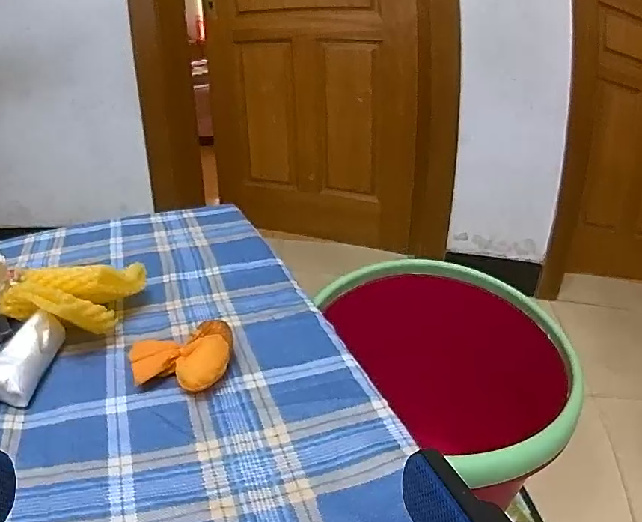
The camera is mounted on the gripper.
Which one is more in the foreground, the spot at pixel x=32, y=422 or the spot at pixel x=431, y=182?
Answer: spot at pixel x=32, y=422
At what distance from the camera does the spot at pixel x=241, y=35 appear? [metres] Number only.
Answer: 1.55
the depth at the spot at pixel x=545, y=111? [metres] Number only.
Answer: 1.23
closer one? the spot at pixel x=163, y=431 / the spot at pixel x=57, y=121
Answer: spot at pixel x=163, y=431
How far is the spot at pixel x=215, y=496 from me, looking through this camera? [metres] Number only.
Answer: 0.19
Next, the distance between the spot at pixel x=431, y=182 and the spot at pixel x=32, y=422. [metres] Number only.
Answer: 1.31
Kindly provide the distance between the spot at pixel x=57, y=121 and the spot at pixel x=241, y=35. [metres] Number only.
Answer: 0.73
